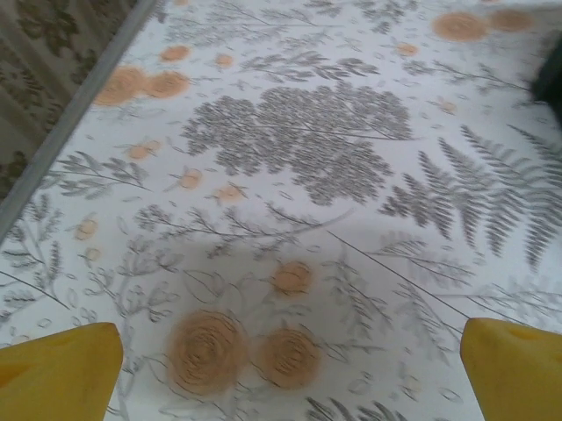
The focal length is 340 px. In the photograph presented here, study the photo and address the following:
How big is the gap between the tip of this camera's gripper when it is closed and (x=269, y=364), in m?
0.079

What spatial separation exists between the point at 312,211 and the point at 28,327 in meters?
0.165

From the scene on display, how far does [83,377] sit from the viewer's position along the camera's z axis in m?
0.079

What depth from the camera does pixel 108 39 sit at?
382 mm

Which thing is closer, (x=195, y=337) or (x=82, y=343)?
(x=82, y=343)

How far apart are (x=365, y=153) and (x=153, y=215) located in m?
0.139

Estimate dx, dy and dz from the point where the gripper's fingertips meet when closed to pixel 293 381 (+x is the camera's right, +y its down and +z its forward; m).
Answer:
(0.003, 0.044, 0.064)

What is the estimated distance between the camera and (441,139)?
22.1 centimetres

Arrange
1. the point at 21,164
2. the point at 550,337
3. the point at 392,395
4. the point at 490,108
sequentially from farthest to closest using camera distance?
1. the point at 21,164
2. the point at 490,108
3. the point at 392,395
4. the point at 550,337

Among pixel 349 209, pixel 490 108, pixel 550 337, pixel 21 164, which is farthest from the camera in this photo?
pixel 21 164

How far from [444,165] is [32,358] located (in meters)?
0.215

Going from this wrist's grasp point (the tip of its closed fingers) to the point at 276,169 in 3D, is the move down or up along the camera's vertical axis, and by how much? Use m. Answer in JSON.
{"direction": "up", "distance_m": 0.061}

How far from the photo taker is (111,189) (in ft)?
0.727

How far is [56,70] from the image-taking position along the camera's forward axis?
32.2 centimetres

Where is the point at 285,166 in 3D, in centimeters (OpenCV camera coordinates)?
(0.1, -2.9, 22.0)

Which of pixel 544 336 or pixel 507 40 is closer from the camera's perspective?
pixel 544 336

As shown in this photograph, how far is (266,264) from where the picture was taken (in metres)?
0.187

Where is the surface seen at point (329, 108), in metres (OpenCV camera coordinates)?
(0.032, -0.073, 0.242)

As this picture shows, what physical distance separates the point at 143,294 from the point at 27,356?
115 mm

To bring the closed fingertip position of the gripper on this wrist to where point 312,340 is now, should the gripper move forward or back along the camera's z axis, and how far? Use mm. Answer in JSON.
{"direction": "forward", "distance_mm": 72}

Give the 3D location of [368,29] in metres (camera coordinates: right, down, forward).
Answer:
(0.071, -0.153, 0.285)

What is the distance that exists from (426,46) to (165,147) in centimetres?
21.5

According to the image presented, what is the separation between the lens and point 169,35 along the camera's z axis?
0.303 meters

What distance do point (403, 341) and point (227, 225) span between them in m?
0.112

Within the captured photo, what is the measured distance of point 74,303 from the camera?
7.25 inches

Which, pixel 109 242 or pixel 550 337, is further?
pixel 109 242

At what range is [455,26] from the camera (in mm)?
278
